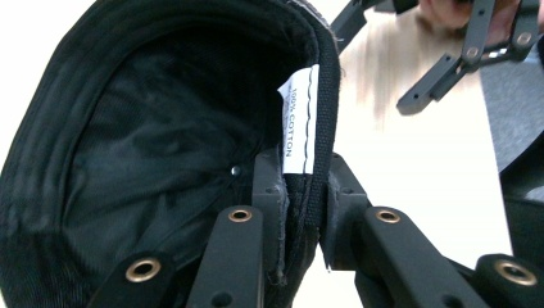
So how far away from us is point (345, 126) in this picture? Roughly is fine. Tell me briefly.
About 9in.
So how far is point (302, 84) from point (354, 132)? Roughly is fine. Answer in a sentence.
I'd say 6in.
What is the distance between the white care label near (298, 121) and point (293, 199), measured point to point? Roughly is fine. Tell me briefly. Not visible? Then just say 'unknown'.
Estimated: 1in.
